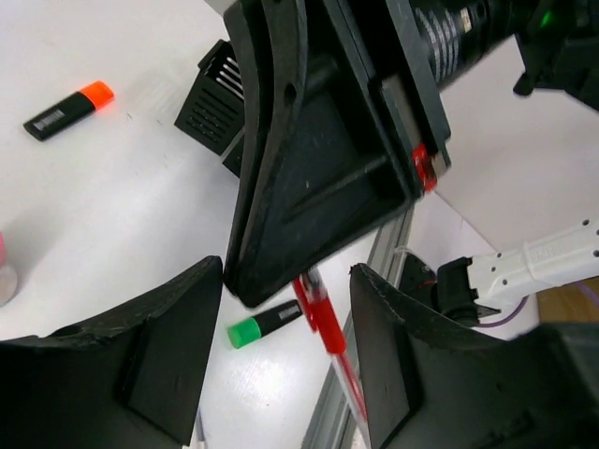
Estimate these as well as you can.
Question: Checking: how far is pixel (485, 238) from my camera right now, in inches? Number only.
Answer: 32.5

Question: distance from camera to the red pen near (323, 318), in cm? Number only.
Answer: 16.3

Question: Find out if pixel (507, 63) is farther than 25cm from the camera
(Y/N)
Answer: Y

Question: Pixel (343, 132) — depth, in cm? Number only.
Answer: 14.8

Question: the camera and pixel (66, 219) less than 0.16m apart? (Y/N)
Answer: N

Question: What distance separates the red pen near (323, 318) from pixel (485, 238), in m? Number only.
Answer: 0.780

